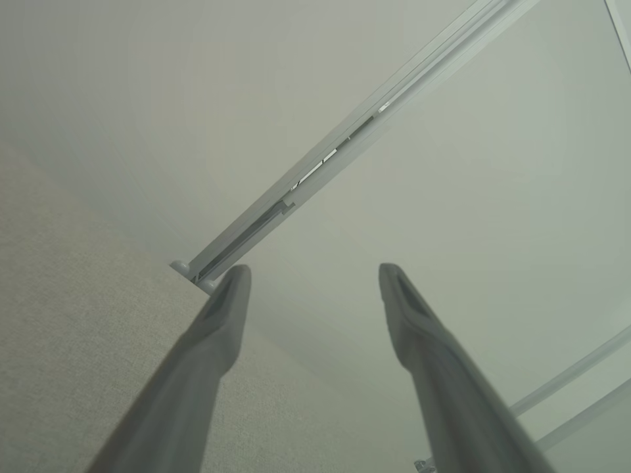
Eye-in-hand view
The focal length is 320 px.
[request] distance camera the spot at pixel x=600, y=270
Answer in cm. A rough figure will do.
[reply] 88 centimetres
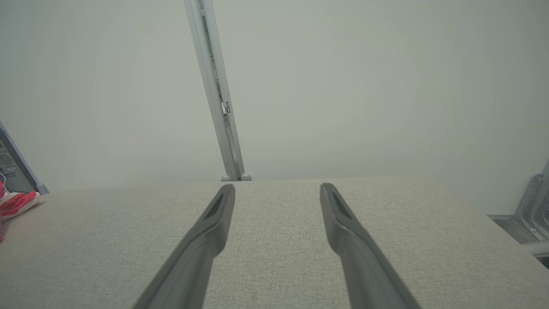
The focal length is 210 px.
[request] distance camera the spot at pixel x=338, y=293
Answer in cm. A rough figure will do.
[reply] 22 centimetres
